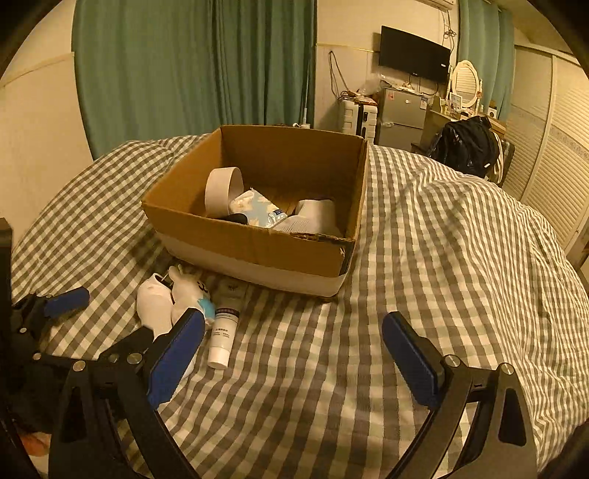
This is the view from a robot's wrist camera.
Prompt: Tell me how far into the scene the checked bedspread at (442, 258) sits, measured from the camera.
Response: 19.6 centimeters.

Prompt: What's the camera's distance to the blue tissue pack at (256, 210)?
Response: 28.6 centimeters.

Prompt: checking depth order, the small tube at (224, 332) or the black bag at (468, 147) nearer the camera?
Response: The small tube.

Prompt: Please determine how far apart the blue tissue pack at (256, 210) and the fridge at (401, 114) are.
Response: 174.9 centimeters.

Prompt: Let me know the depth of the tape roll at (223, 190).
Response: 24.6 centimeters.

